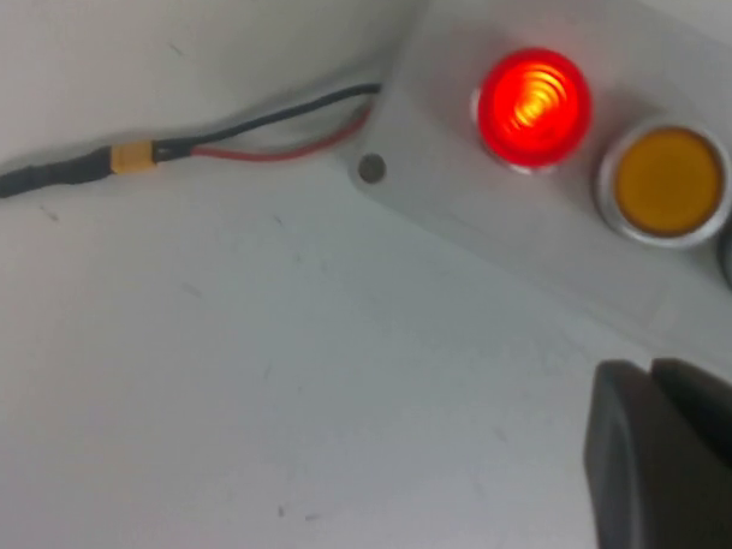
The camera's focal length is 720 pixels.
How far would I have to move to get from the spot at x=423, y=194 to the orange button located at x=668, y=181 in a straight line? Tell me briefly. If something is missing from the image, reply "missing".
About 6.2 cm apart.
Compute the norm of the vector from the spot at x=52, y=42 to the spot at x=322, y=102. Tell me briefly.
Roughly 10.7 cm.
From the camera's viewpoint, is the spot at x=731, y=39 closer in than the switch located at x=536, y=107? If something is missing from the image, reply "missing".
Nope
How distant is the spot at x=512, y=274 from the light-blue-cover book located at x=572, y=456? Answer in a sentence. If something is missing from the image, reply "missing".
missing
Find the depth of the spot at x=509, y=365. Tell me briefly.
Maybe 26.2 cm.
